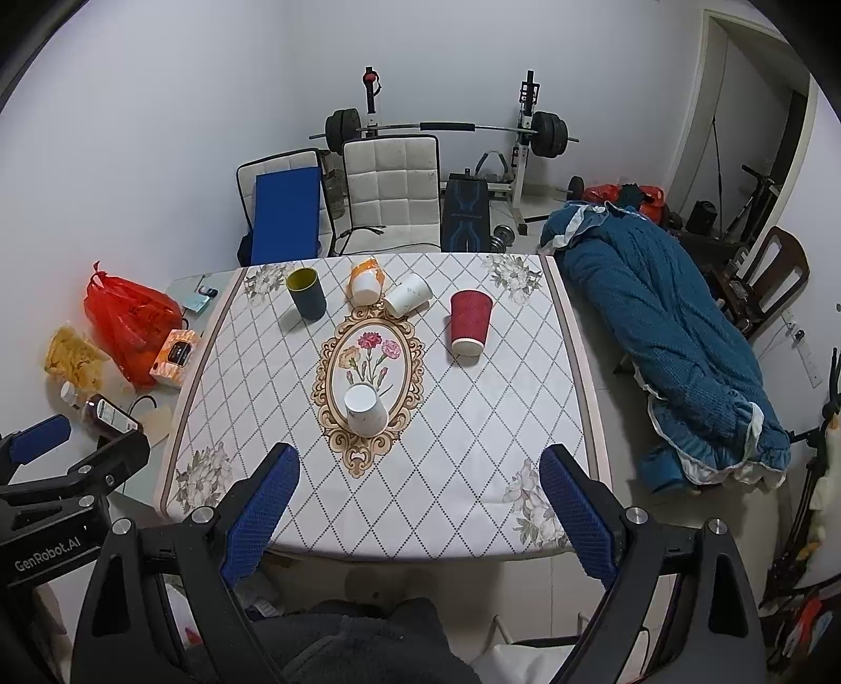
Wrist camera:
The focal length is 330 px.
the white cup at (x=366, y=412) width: 6 centimeters
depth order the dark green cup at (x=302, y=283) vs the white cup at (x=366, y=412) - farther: the dark green cup
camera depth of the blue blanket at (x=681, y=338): 99 centimeters
